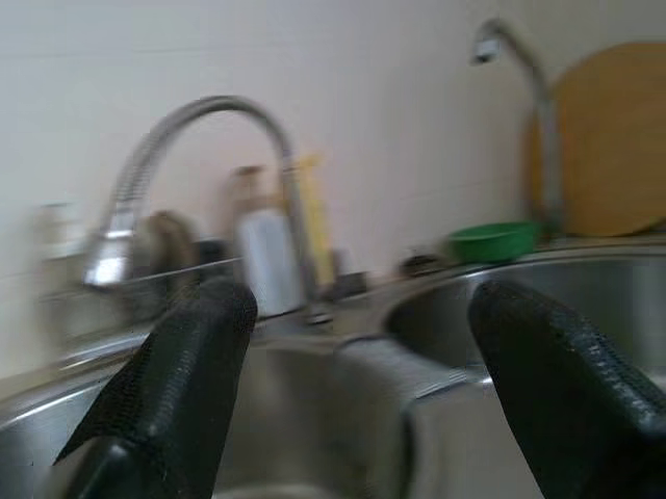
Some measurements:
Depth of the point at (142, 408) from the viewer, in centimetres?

5.8 cm

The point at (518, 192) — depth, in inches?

30.8 in

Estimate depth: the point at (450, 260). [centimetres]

67.8 cm

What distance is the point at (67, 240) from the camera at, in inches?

17.6 in

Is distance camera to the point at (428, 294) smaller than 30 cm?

no

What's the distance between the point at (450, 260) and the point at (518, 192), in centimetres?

22.6 cm

